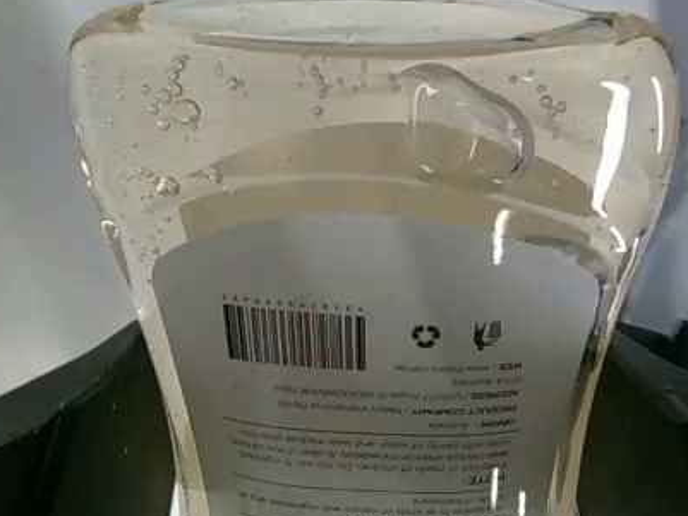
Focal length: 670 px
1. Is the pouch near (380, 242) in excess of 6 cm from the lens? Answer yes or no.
Yes
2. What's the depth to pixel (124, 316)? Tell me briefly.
Roughly 22.6 cm from the viewpoint.
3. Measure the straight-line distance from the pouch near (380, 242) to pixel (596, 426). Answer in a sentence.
That's roughly 4.9 cm.
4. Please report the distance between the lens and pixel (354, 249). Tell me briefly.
Depth: 9.1 cm.
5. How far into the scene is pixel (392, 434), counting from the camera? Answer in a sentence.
The camera is 10.0 cm from pixel (392, 434).
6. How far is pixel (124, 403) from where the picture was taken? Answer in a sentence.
That's 10.3 cm.
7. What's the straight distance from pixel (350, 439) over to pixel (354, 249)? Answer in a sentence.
It comes to 3.0 cm.
